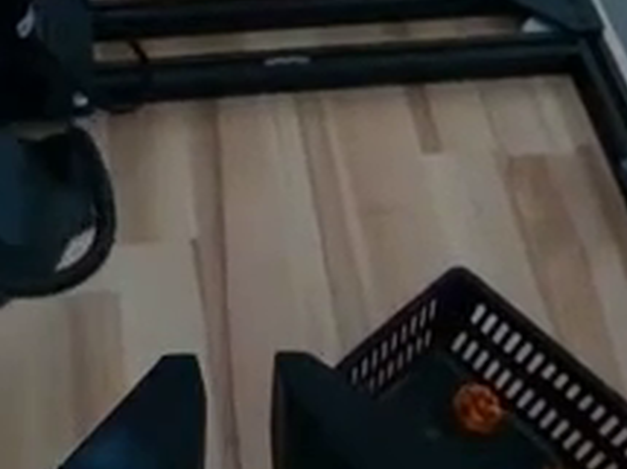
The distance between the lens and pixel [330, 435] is 0.084 m.
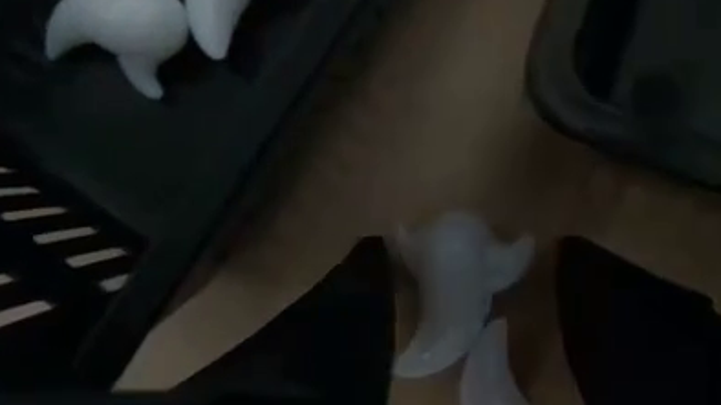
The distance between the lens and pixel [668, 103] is 0.093 m.
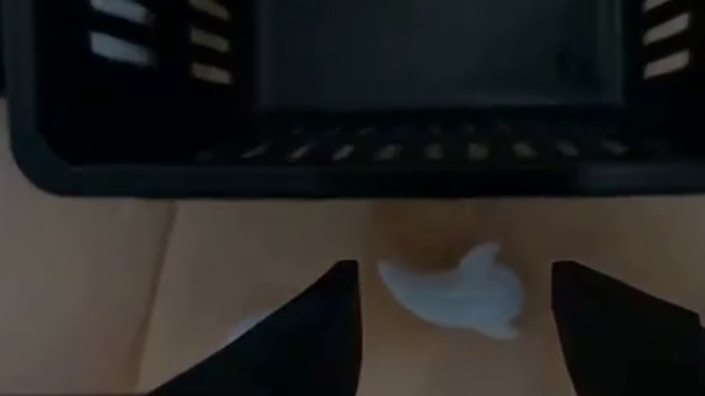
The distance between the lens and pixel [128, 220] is 0.133 m.
